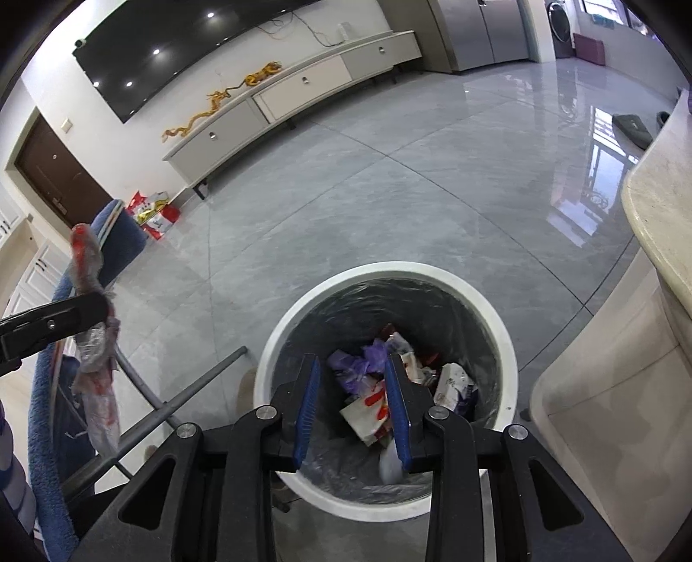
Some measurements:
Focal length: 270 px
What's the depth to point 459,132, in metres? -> 0.808 metres
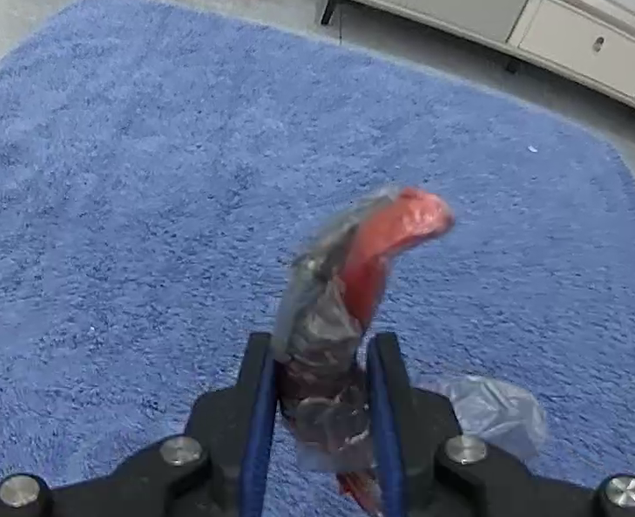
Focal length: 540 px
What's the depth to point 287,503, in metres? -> 0.206 metres
